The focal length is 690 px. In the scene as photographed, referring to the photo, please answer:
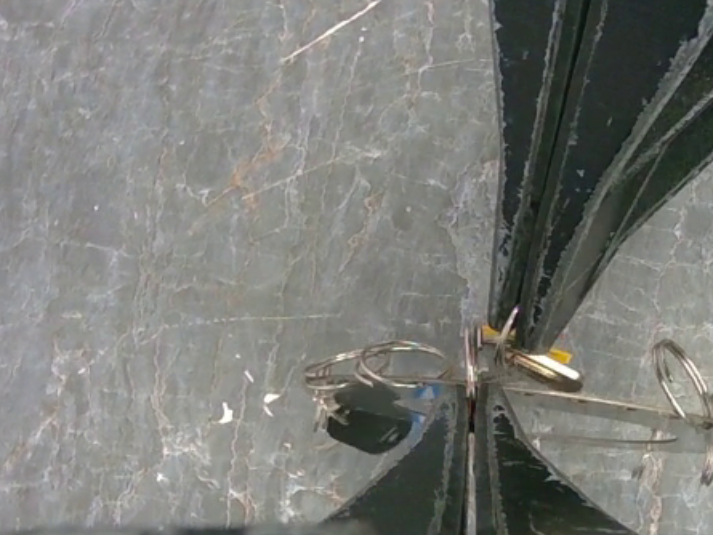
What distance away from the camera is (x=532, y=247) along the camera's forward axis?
0.384ft

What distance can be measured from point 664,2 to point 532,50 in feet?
0.068

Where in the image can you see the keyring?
(375,364)

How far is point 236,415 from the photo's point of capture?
369mm

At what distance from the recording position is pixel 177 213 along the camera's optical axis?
0.421 m

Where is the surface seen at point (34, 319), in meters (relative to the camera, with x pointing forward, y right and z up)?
(0.428, -0.179, -0.031)

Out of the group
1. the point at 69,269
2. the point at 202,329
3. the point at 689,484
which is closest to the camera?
the point at 689,484

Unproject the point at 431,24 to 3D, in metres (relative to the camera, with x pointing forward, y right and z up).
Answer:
(0.409, 0.045, 0.140)

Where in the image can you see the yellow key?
(559,358)

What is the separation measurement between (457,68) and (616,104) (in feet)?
1.030

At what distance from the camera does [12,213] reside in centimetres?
45.8

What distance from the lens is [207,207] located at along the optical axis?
41.6 centimetres

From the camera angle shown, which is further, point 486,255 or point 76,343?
point 76,343

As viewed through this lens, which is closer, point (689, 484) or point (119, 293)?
point (689, 484)

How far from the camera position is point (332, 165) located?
39.9 centimetres

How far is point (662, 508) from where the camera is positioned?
0.287 m

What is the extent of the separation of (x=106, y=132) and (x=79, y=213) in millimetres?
54

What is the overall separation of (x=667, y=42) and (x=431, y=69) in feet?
1.063

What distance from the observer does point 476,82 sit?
1.273 feet
